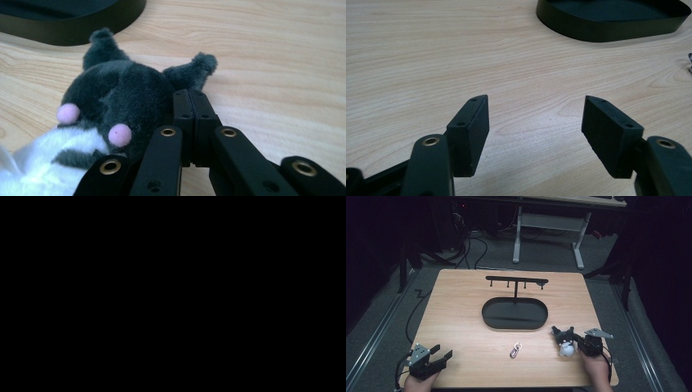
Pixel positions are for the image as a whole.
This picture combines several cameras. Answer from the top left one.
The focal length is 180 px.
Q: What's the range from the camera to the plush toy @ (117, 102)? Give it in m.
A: 0.098 m.
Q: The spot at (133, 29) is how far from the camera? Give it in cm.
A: 19.5 cm.
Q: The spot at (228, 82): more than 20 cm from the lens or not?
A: No.
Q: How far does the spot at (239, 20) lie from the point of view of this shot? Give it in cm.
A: 19.3 cm.
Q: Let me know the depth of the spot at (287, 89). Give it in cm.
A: 14.1 cm.
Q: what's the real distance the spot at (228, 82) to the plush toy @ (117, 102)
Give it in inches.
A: 3.7 in.
